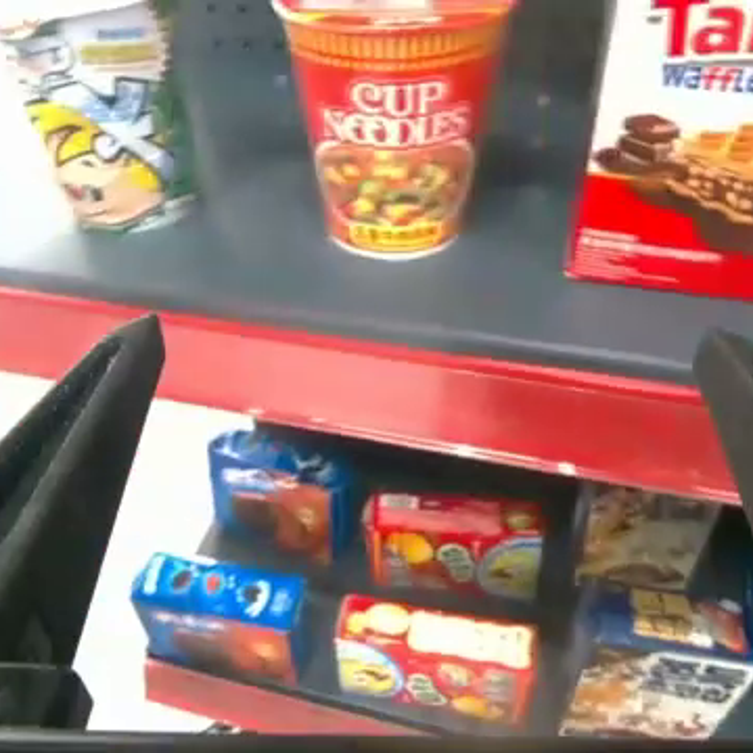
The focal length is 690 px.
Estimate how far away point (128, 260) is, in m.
0.311
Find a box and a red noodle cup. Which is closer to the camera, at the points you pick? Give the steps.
Box: pixel (427, 657), depth ≈ 51.5 cm
Red noodle cup: pixel (396, 55), depth ≈ 24.2 cm
Compare the depths: 24.2 < 51.5
Closer: red noodle cup
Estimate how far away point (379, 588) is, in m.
0.632
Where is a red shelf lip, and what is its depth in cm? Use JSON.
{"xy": [590, 425], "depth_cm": 26.0}
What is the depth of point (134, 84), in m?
0.288
